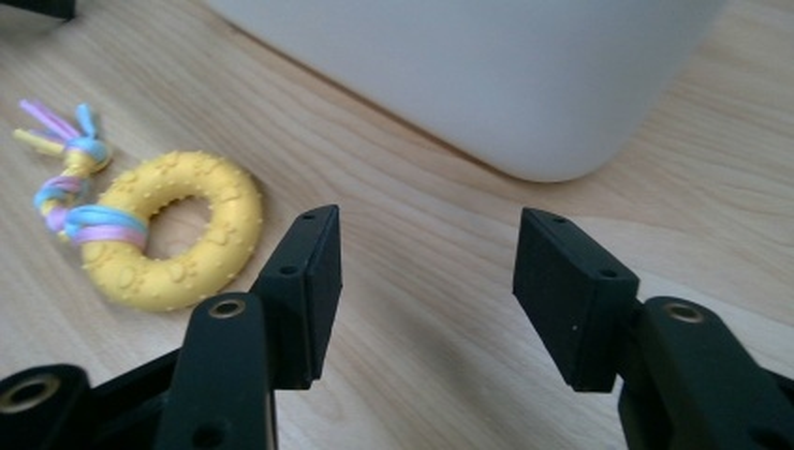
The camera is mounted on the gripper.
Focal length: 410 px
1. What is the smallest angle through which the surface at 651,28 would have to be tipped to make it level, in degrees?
Approximately 85 deg.
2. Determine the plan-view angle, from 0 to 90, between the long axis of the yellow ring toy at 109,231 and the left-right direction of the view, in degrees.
Approximately 27 deg.
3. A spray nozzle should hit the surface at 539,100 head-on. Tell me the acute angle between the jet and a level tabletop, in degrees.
Approximately 0 deg.
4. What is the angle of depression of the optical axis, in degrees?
Approximately 62 deg.
